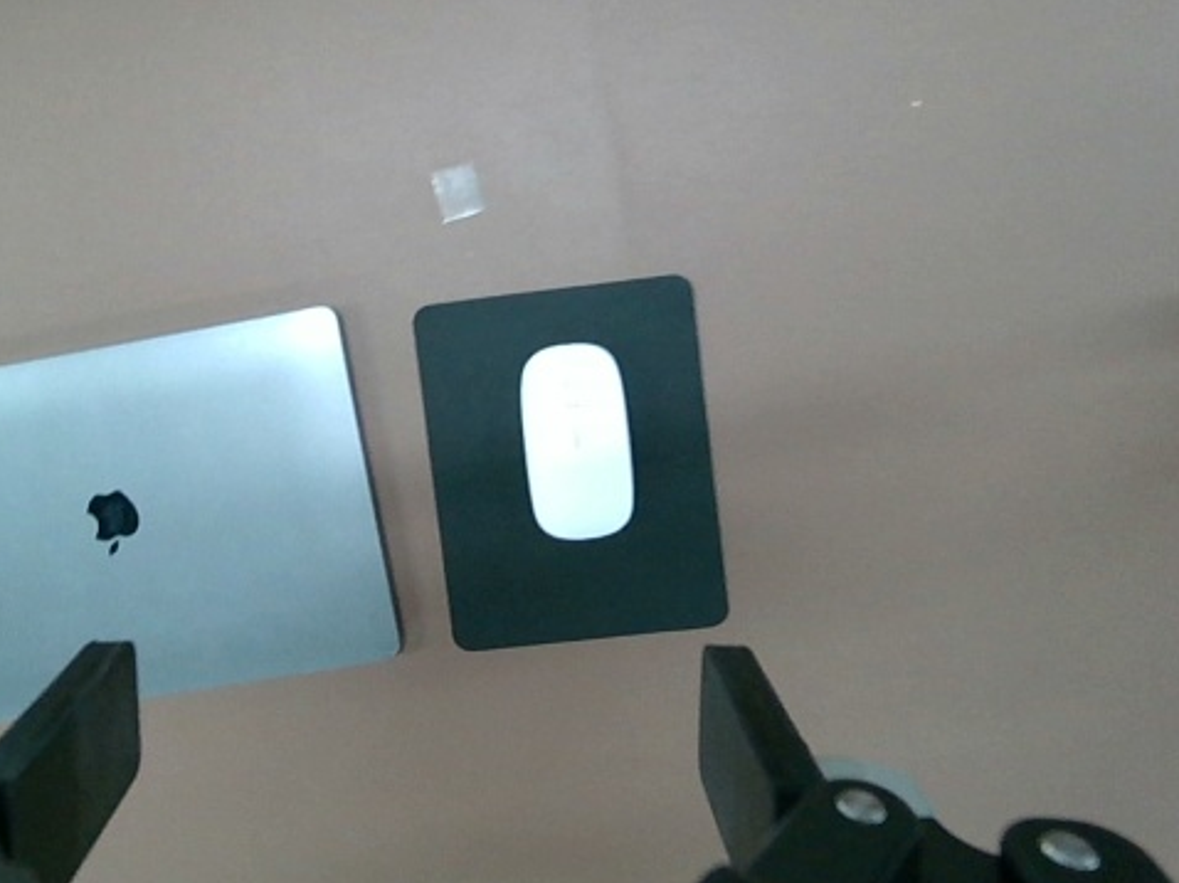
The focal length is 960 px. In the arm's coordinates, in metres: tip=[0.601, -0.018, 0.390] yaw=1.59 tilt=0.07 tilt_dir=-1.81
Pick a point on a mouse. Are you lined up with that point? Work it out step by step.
Mouse: at (568, 388)
Where the gripper would land: (512, 366)
Error right in the picture ≈ 0.033 m
Error up in the picture ≈ -0.014 m
Picture right, in the arm's axes = (cos(yaw), sin(yaw)) = (cos(1.59), sin(1.59)) = (-0.019, 1.000)
Picture up, in the arm's axes = (-sin(yaw), cos(yaw)) = (-1.000, -0.019)
Move = error right * picture right + error up * picture up = 0.033 * (-0.019, 1.000) + (-0.014) * (-1.000, -0.019) = (0.013, 0.033) m
Target = tip + move = (0.601, -0.018) + (0.013, 0.033) = (0.614, 0.015) m
Length of the move = sqrt(0.013^2 + 0.033^2) = 0.035 m
Lined up (within 0.02 m)? 0.035 >= 0.02, so no
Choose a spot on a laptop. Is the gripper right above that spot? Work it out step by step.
Laptop: at (164, 494)
Where the gripper would land: (512, 366)
Error right in the picture ≈ -0.206 m
Error up in the picture ≈ -0.072 m
Picture right, in the arm's axes = (cos(yaw), sin(yaw)) = (cos(1.59), sin(1.59)) = (-0.019, 1.000)
Picture up, in the arm's axes = (-sin(yaw), cos(yaw)) = (-1.000, -0.019)
Move = error right * picture right + error up * picture up = -0.206 * (-0.019, 1.000) + (-0.072) * (-1.000, -0.019) = (0.076, -0.205) m
Target = tip + move = (0.601, -0.018) + (0.076, -0.205) = (0.677, -0.223) m
Length of the move = sqrt(0.076^2 + (-0.205)^2) = 0.219 m
Lined up (within 0.02 m)? 0.219 >= 0.02, so no
